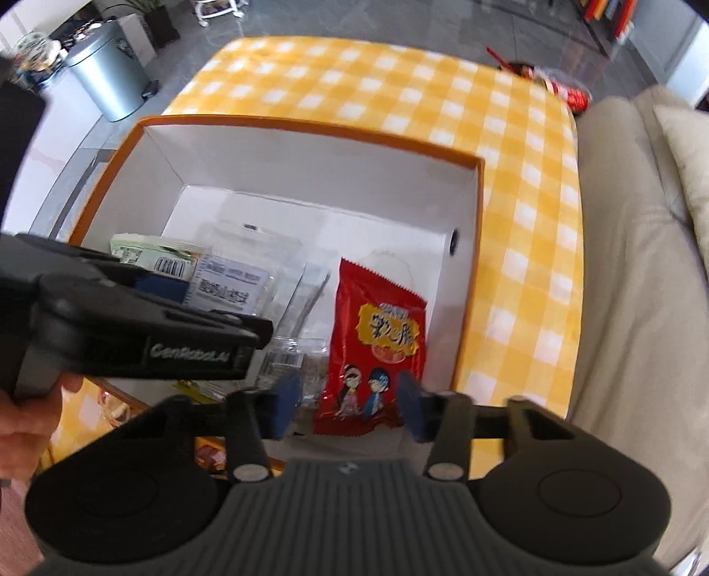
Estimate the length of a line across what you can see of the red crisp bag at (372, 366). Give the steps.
Actual size ≈ 11.7 cm
Edges: (362, 434), (387, 280)
Apparent size = √((387 - 362)² + (434 - 280)²) = 156 px
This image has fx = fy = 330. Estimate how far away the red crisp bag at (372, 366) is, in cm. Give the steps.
Distance = focal length · actual size / apparent size = 330 · 11.7 / 156 = 24.7 cm
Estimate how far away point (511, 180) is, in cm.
32.1
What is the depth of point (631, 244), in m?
0.36
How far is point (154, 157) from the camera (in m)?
0.26
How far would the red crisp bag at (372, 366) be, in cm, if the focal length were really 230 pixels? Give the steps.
Distance = focal length · actual size / apparent size = 230 · 11.7 / 156 = 17.2 cm
